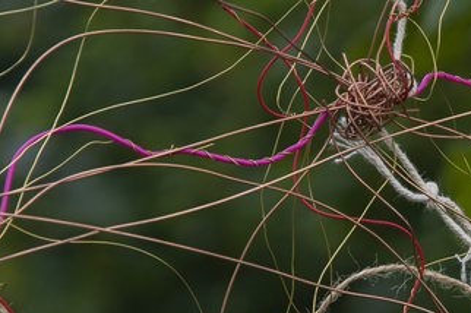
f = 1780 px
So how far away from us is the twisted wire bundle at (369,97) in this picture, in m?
0.654 m

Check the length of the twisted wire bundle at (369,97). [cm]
3.4 cm

